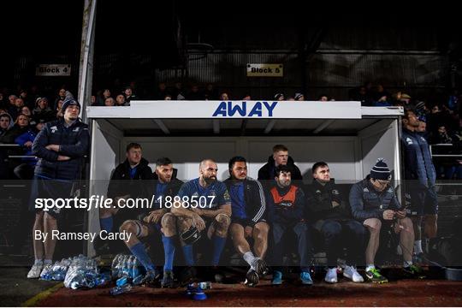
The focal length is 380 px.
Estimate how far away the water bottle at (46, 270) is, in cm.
434.0
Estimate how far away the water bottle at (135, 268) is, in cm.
428.5
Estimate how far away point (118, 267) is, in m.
4.324
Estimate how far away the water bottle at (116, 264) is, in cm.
435.5
